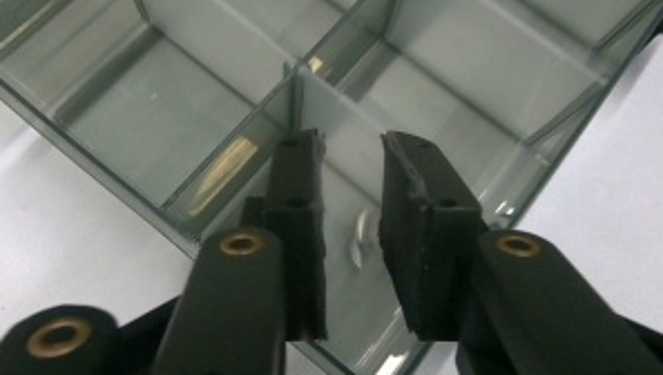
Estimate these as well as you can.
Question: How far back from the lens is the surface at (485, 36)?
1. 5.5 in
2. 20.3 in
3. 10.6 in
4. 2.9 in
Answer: 1

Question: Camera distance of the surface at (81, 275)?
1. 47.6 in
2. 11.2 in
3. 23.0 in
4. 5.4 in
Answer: 4

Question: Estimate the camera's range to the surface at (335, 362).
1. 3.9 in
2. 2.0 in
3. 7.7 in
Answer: 1

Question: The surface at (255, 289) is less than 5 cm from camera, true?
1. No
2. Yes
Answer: 1

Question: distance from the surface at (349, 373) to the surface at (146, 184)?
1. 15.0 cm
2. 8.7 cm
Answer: 2

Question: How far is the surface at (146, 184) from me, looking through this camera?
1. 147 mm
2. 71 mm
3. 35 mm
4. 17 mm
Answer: 1

